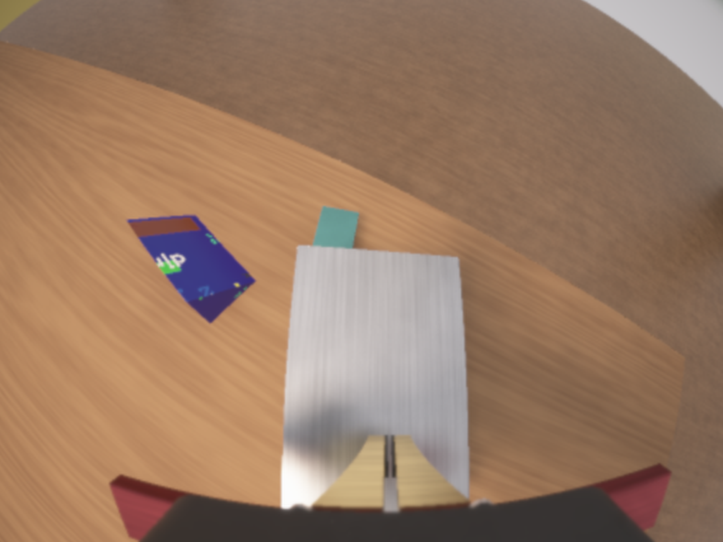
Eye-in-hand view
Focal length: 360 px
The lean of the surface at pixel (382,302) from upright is 90 deg.
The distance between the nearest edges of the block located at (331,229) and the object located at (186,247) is 0.045 metres.
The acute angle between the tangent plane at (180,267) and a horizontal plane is 47 deg.
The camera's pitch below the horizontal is 66 deg.
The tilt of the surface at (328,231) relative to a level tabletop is 0 deg.
